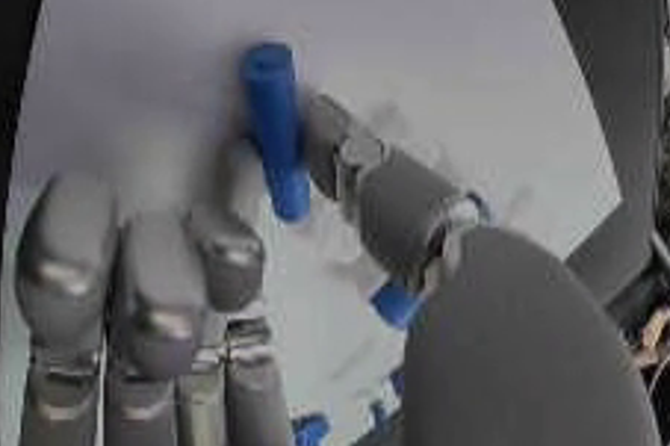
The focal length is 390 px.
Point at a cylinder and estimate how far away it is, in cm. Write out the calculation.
Pixel: (275, 125)
Edges: (263, 41), (286, 223)
Apparent size = sqrt((286 - 263)**2 + (223 - 41)**2) = 183 px
Real size ~ 5.3 cm
Depth = focal length * real size / apparent size = 390 * 5.3 / 183 = 11.3 cm
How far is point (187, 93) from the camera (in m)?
0.108
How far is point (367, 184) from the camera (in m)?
0.102
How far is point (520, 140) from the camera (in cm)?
17.1
